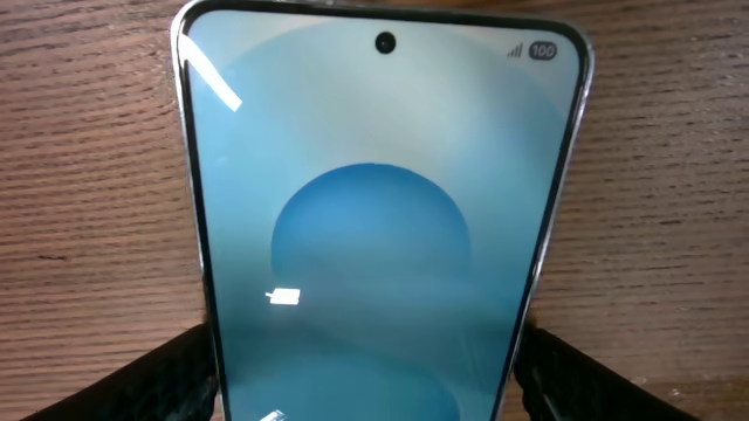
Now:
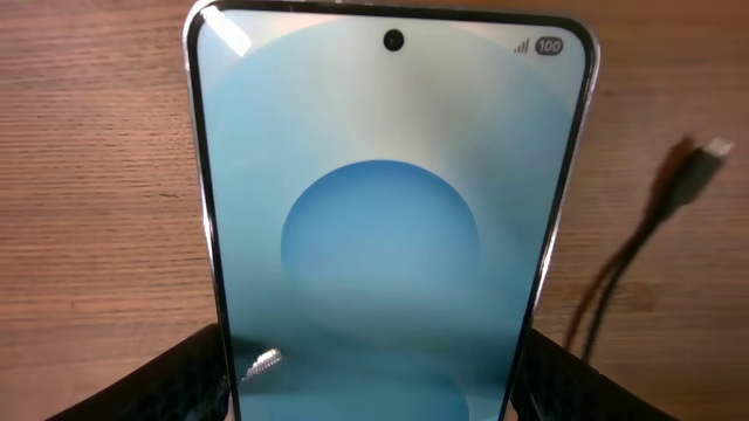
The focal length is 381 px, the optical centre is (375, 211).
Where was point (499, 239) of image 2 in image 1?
moved
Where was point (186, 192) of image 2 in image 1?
[79, 251]
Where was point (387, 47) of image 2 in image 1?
moved
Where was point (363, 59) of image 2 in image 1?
moved
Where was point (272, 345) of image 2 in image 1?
moved
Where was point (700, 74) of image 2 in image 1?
out of view
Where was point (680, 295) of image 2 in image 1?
out of view
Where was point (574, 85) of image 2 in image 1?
moved
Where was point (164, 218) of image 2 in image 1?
[52, 294]
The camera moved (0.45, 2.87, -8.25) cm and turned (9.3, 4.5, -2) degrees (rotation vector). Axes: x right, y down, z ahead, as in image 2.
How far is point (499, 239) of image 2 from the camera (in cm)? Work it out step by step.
Match in image 1: it moved, so can't triangulate
Depth: about 7.7 cm
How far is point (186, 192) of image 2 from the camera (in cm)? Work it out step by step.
Match in image 1: (79, 251)
Lens distortion: small
With the camera's turn undone = (79, 251) rotated by (-9.3, -4.5, 2) degrees = (15, 308)
Disparity in x = 15 - 186 = -171 px
Pixels from centre = 15 - 375 = -360 px
Depth = (focal length * move right - pixels from centre * move ahead) / disparity = (381 * 0.45 - (-360) * (-8.25)) / (-171) = (171.45 - 2970) / (-171) = -2798.55 / (-171) = 16.4 cm
